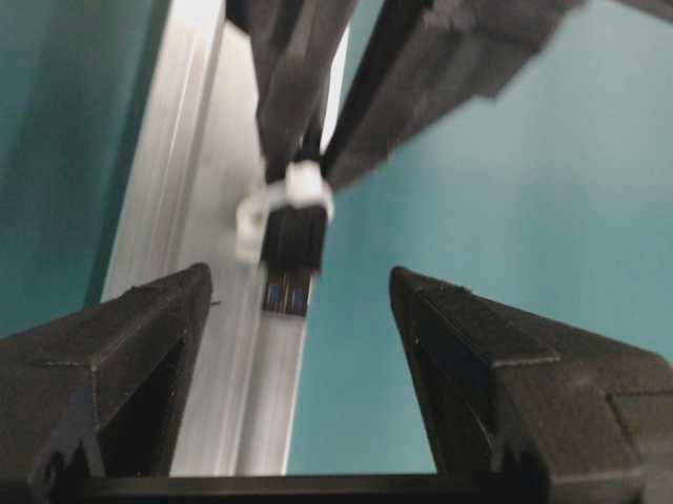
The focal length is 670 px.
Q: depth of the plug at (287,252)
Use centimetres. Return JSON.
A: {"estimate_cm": 15.1}
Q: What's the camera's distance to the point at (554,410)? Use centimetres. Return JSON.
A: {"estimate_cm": 7.5}
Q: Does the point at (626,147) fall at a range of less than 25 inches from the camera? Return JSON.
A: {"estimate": true}
